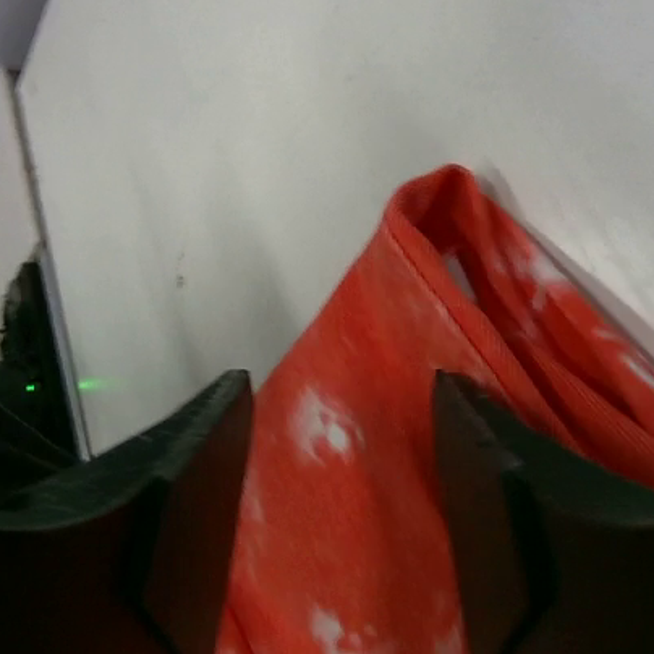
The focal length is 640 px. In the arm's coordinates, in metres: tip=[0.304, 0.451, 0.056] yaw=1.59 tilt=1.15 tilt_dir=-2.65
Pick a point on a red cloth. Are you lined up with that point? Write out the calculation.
Red cloth: at (342, 585)
Spot straight below the gripper: (389, 382)
Offset right in the image ≈ -0.022 m
Offset up in the image ≈ -0.057 m
Image right, in the arm's axes = (cos(yaw), sin(yaw)) = (cos(1.59), sin(1.59)) = (-0.019, 1.000)
Image up, in the arm's axes = (-sin(yaw), cos(yaw)) = (-1.000, -0.019)
Move = offset right × image right + offset up × image up = -0.022 × (-0.019, 1.000) + (-0.057) × (-1.000, -0.019) = (0.057, -0.021) m
New position = tip + move = (0.304, 0.451) + (0.057, -0.021) = (0.361, 0.430) m
Distance to move = √(0.057² + (-0.021)²) = 0.061 m
Lined up (within 0.02 m)? 0.061 ≥ 0.02, so no
